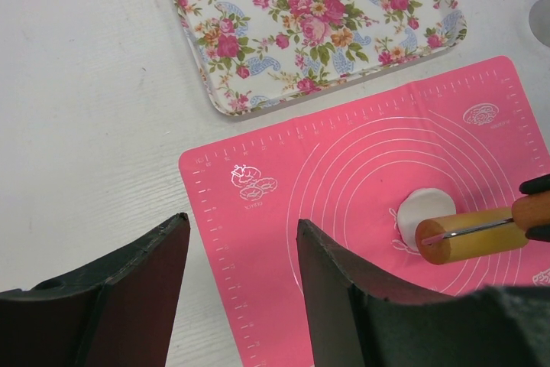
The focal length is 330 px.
### What depth direction, closer to the camera or farther from it, takes the wooden rolling pin seen at (545, 208) to the dough seen at (428, 204)?
farther

### Does the floral tray seen at (279, 49) lie within 350mm of the gripper's fingertips in a direct line?
yes

### When the floral tray seen at (279, 49) is moved to the dough seen at (428, 204), does it go right or left in the photo?
right

### In the photo, does the wooden rolling pin seen at (545, 208) lie right or left of the dough seen at (428, 204)?
right

### Given the wooden rolling pin seen at (545, 208), is the floral tray seen at (279, 49) down or up from it in the picture?
up

